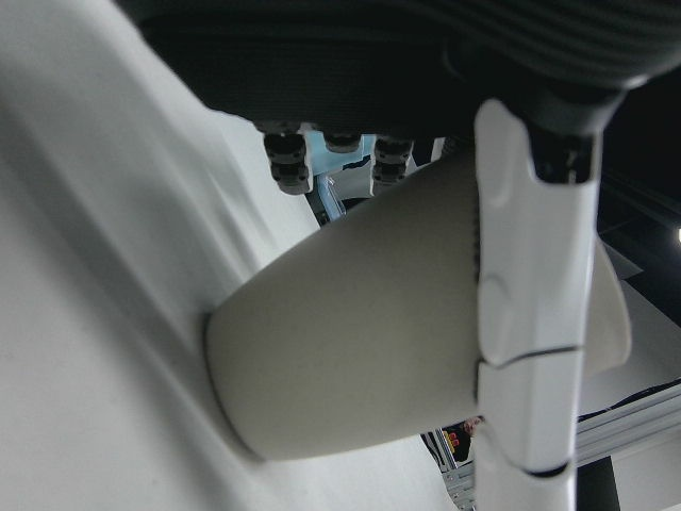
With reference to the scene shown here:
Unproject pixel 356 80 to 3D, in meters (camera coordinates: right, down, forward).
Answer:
(0.002, -0.029, 0.082)

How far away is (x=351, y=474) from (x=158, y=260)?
16.7 centimetres

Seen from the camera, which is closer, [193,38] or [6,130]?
[193,38]

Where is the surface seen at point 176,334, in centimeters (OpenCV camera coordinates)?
(-4.5, 2.2, 13.3)

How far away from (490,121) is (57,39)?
0.124 metres

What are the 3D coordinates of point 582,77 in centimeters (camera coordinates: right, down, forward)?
(3.0, -2.2, 6.1)

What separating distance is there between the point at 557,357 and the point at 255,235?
0.652 ft

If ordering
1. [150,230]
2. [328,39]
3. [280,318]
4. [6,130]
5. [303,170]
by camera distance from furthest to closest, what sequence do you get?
[303,170] → [150,230] → [280,318] → [6,130] → [328,39]

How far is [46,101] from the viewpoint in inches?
4.62

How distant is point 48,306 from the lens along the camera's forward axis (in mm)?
91

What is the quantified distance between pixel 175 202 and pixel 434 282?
4.09 inches

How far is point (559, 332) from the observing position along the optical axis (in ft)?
0.256

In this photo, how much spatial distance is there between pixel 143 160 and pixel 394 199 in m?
0.089

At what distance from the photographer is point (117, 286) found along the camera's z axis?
0.378 ft

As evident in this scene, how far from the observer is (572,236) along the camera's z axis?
73 mm

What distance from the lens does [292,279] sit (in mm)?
122

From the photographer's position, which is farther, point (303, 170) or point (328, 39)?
point (303, 170)

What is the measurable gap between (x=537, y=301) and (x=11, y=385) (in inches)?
3.26

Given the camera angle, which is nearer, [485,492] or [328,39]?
[328,39]

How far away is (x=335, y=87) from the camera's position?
83 millimetres

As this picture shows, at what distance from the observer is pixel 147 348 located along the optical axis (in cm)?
11.7

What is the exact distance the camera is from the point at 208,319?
15.7 centimetres

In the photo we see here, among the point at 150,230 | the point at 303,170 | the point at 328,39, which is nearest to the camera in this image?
the point at 328,39
